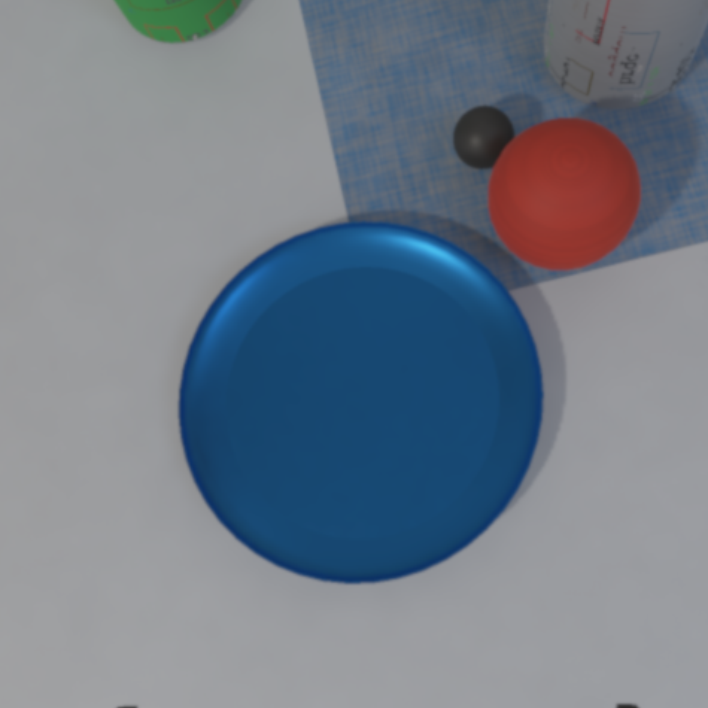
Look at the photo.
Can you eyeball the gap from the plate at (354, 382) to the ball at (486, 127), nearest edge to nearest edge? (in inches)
1.6
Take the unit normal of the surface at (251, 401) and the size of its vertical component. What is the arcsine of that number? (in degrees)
90
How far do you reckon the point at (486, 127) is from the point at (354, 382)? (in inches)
5.3
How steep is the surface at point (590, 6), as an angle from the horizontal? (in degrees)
90
